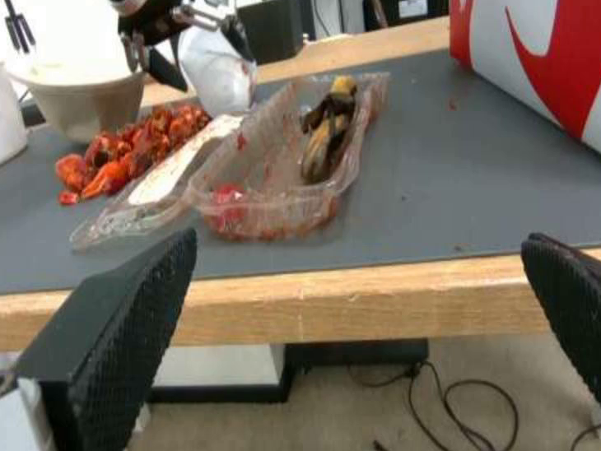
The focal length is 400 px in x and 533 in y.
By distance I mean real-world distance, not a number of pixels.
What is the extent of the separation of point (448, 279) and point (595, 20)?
141 mm

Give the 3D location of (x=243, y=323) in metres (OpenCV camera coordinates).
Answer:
(-0.032, 0.042, 0.229)

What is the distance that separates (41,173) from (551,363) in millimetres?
1225

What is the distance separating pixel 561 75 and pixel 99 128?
0.48 meters

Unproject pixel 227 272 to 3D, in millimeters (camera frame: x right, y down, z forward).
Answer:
(-43, 22, 242)

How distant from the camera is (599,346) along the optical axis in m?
0.09

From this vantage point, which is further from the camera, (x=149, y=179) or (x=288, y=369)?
(x=288, y=369)

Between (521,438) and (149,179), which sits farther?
(521,438)

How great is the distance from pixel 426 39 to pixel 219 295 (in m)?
0.48

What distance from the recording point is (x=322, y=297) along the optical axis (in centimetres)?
20.7

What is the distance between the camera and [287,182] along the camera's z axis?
311 mm

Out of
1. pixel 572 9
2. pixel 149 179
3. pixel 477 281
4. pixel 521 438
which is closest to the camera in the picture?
pixel 477 281

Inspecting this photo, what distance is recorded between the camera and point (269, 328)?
0.23 meters

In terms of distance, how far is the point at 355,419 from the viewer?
1096 mm

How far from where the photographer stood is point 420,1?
7.500ft

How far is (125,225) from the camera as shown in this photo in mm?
295

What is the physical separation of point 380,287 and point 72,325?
14.1 cm

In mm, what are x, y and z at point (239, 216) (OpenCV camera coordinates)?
(-38, -4, 251)

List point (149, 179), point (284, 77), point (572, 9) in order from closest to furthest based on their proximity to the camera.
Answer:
point (572, 9) < point (149, 179) < point (284, 77)

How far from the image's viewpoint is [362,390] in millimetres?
1159

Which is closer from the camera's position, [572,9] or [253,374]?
[572,9]

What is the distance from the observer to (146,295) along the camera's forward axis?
99mm

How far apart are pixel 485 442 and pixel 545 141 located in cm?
87.9
